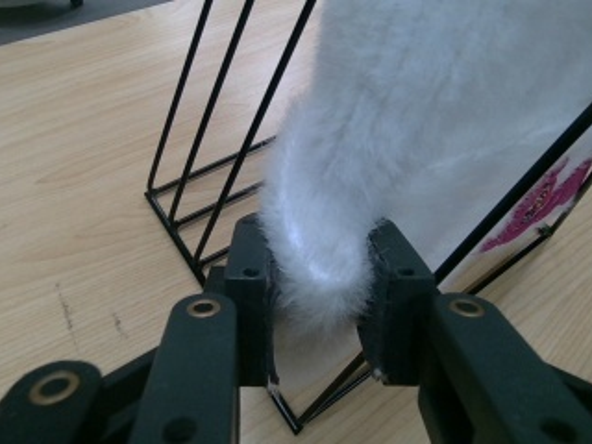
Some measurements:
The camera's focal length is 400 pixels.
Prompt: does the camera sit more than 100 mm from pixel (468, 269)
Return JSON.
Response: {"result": true}

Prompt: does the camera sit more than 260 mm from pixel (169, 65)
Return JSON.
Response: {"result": true}

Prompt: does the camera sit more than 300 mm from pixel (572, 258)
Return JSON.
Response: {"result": false}

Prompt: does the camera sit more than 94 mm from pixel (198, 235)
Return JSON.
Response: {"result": true}

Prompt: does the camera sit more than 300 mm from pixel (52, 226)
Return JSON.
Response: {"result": false}

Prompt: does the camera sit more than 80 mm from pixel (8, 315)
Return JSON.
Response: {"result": true}

